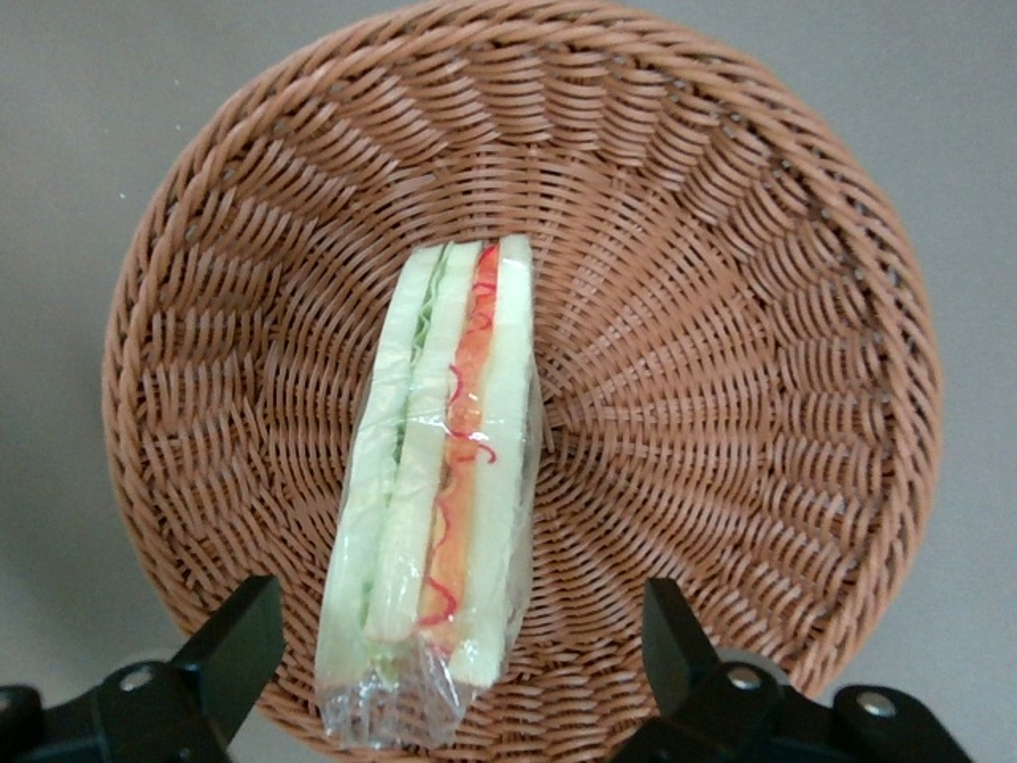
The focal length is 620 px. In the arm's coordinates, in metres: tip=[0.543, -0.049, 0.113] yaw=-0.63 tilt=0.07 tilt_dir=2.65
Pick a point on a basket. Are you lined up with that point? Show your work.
Basket: at (747, 399)
Spot straight below the gripper: (467, 587)
Gap right in the image: about 0.100 m
Gap up in the image: about 0.032 m
Image right, in the arm's axes = (cos(yaw), sin(yaw)) = (cos(-0.63), sin(-0.63)) = (0.808, -0.589)
Image up, in the arm's axes = (-sin(yaw), cos(yaw)) = (0.589, 0.808)
Move = gap right * image right + gap up * image up = 0.100 * (0.808, -0.589) + 0.032 * (0.589, 0.808) = (0.100, -0.033) m
Goal = tip + move = (0.543, -0.049) + (0.100, -0.033) = (0.643, -0.082) m
Distance to move = sqrt(0.100^2 + (-0.033)^2) = 0.105 m
Lined up (within 0.02 m)? 0.105 >= 0.02, so no
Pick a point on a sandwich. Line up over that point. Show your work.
Sandwich: at (433, 495)
Spot straight below the gripper: (467, 587)
Gap right in the image: about -0.010 m
Gap up in the image: about 0.022 m
Image right, in the arm's axes = (cos(yaw), sin(yaw)) = (cos(-0.63), sin(-0.63)) = (0.808, -0.589)
Image up, in the arm's axes = (-sin(yaw), cos(yaw)) = (0.589, 0.808)
Move = gap right * image right + gap up * image up = -0.010 * (0.808, -0.589) + 0.022 * (0.589, 0.808) = (0.005, 0.024) m
Goal = tip + move = (0.543, -0.049) + (0.005, 0.024) = (0.548, -0.025) m
Distance to move = sqrt(0.005^2 + 0.024^2) = 0.025 m
Lined up before moving (within 0.02 m)? 0.025 >= 0.02, so no
